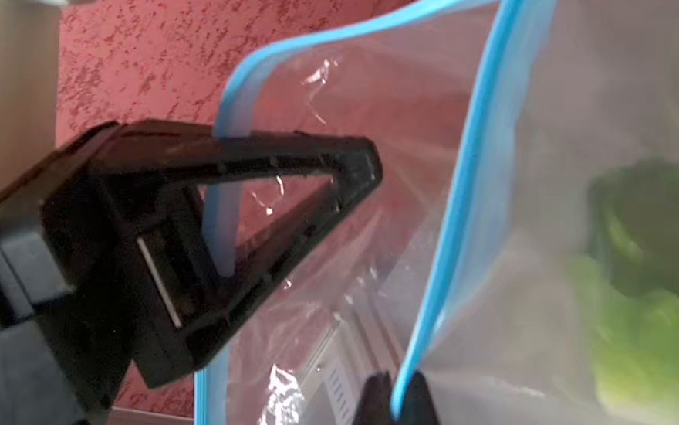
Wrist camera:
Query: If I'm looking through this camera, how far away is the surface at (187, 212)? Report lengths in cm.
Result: approximately 15.9 centimeters
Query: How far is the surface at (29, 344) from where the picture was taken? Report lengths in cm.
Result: approximately 12.5 centimeters
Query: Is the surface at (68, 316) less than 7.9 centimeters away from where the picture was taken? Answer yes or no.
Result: no
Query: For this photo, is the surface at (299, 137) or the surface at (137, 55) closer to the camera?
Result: the surface at (299, 137)
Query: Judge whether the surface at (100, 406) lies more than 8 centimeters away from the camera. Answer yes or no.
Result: yes
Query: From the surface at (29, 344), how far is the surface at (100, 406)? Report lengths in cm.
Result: approximately 2.7 centimeters
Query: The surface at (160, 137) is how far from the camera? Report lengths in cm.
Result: approximately 16.0 centimeters
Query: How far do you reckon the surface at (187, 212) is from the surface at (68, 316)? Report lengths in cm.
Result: approximately 3.9 centimeters
